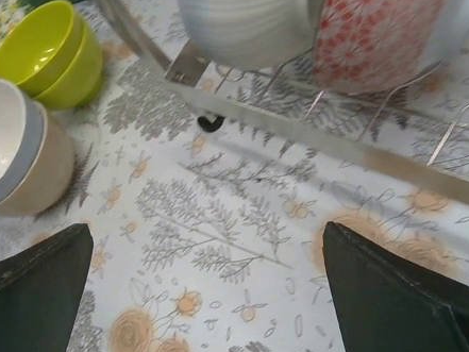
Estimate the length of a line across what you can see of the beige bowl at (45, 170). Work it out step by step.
Actual size: about 9.0 cm
Edges: (18, 215), (62, 127)
Size in the image = sqrt((62 - 18)^2 + (215 - 127)^2) = 98 px
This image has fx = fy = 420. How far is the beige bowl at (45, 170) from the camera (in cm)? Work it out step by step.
Distance from the camera = focal length * actual size / size in the image = 420 * 9.0 / 98 = 38.6 cm
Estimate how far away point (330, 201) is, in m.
0.275
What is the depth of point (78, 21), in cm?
40.3
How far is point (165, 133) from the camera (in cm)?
37.9
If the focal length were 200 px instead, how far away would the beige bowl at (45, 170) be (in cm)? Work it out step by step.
Distance from the camera = focal length * actual size / size in the image = 200 * 9.0 / 98 = 18.4 cm
